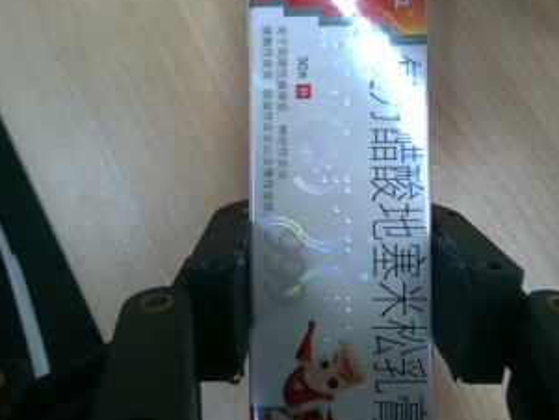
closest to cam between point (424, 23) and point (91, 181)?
point (424, 23)
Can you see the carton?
Yes
